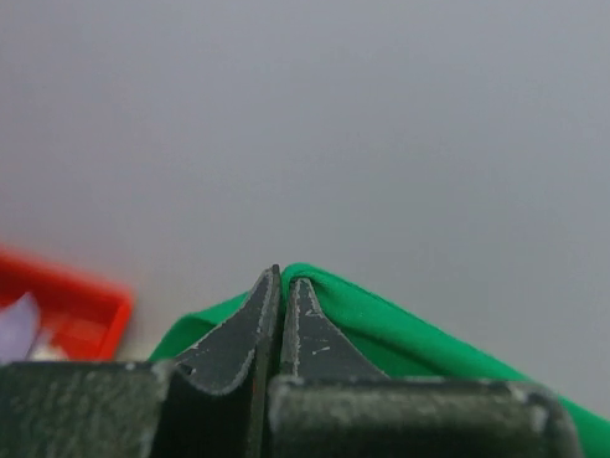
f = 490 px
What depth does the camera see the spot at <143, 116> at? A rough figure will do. 40 cm
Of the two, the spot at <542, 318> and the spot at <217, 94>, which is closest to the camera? The spot at <217, 94>
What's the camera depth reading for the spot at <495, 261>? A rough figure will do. 47 cm
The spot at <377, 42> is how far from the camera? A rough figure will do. 34 cm
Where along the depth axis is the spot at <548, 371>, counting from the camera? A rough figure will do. 58 cm
